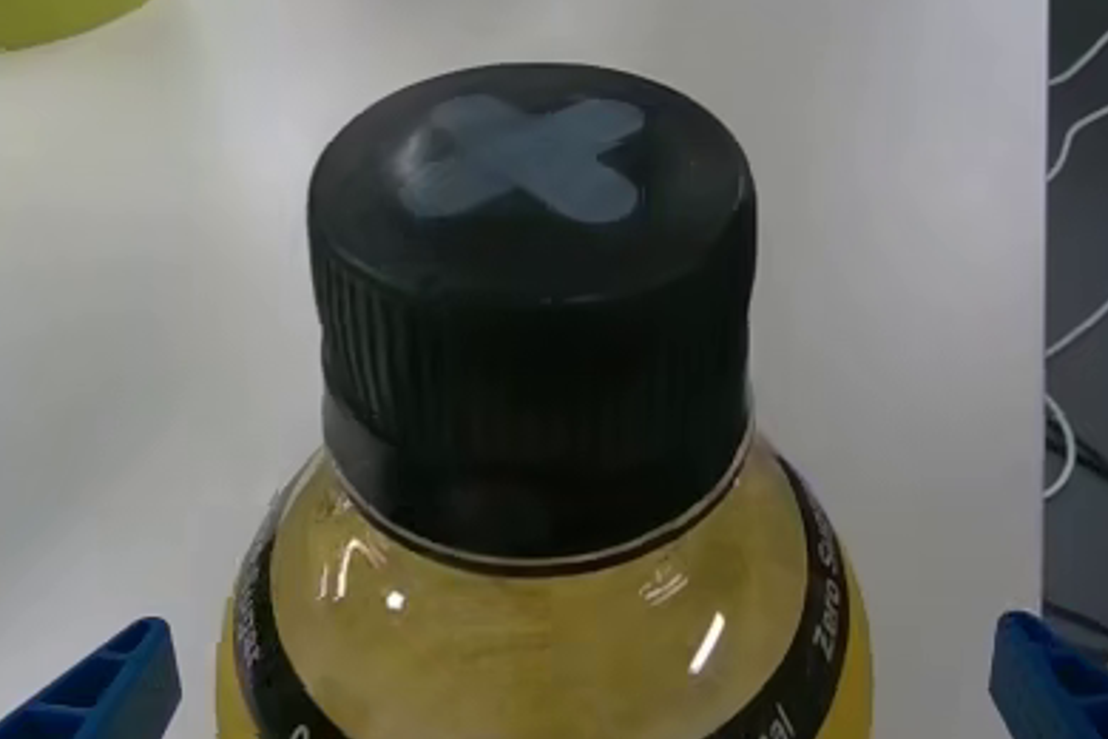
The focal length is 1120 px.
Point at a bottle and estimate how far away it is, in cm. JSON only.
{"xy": [546, 726], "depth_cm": 8.3}
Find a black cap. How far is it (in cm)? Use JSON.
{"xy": [504, 308], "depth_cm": 6.6}
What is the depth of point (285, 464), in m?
0.331
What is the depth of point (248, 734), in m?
0.091
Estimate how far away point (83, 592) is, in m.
0.296
